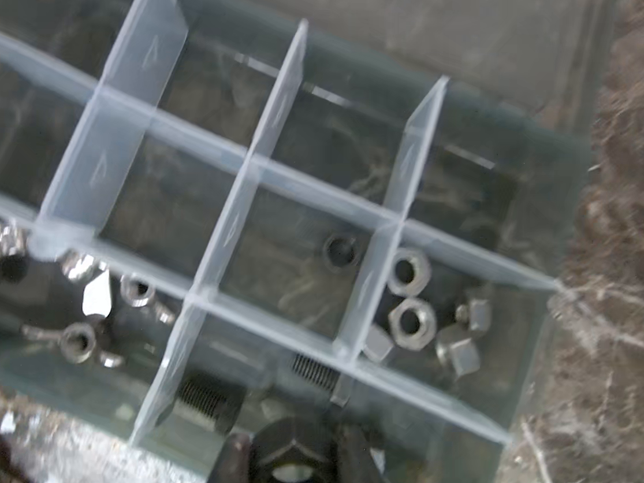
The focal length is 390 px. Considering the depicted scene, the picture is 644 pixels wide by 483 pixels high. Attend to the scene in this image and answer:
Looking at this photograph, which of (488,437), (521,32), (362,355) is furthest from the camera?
(521,32)

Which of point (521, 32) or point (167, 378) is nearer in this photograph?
point (167, 378)

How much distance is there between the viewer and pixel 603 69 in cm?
24.8

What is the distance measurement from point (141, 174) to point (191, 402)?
0.122 metres

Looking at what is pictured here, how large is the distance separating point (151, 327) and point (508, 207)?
0.213m

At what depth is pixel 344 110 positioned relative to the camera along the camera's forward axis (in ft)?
0.756

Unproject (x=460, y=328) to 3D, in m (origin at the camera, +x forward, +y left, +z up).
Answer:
(0.211, -0.071, -0.042)

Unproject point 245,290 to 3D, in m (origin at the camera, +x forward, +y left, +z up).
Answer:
(0.218, 0.044, -0.026)

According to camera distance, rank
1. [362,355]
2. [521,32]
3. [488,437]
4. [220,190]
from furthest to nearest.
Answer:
[521,32]
[220,190]
[362,355]
[488,437]

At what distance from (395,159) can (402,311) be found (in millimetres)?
82

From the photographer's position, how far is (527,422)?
22.8 centimetres

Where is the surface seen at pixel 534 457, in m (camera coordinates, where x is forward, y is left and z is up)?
(0.227, -0.116, -0.111)

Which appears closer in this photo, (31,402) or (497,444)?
(497,444)

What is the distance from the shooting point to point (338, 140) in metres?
0.229

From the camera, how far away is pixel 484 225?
0.766ft

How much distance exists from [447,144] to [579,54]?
0.101 m

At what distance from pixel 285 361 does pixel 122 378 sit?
0.088m

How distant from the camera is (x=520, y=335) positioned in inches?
7.45

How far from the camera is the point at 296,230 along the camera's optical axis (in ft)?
0.733

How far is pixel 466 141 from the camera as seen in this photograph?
0.223 metres

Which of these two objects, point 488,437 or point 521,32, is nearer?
point 488,437

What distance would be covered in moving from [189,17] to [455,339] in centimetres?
21.6

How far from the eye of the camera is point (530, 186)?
22.6cm
